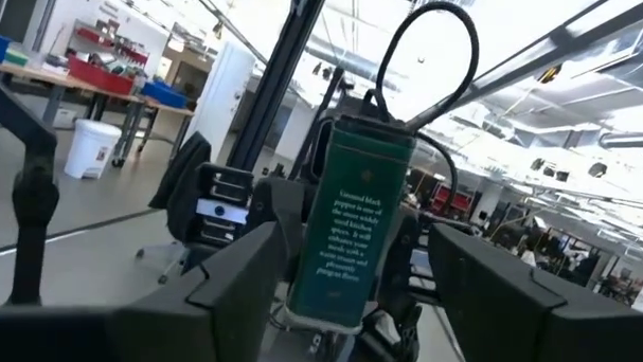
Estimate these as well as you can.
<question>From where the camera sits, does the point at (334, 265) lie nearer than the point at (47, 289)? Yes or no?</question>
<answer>Yes</answer>
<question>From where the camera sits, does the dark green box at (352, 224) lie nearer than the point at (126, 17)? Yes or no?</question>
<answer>Yes</answer>
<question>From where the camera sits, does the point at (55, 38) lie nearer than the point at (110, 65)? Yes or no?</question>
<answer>No</answer>
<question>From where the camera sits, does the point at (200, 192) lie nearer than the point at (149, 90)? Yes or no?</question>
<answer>Yes</answer>
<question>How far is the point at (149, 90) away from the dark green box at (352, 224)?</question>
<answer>Just about 5.11 metres.</answer>
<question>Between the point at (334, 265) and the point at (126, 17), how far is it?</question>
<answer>It's about 5.79 metres.</answer>
